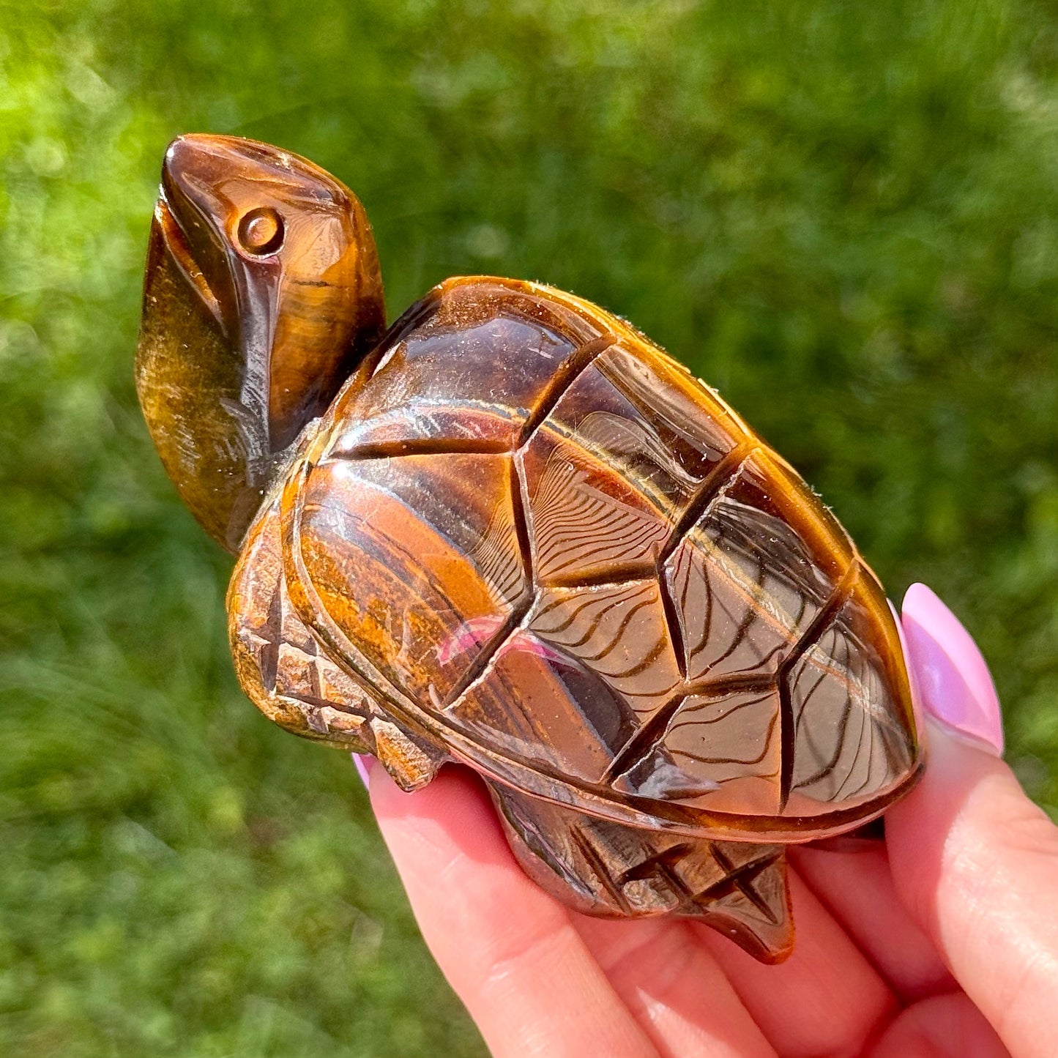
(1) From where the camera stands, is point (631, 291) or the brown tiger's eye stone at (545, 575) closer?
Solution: brown tiger's eye stone at (545, 575)
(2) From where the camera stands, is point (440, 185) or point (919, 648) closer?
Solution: point (919, 648)
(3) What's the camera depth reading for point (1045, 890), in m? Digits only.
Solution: 0.140
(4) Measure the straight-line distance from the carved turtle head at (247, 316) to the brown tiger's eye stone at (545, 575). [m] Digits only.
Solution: 0.043
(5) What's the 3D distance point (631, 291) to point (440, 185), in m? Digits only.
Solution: 0.031
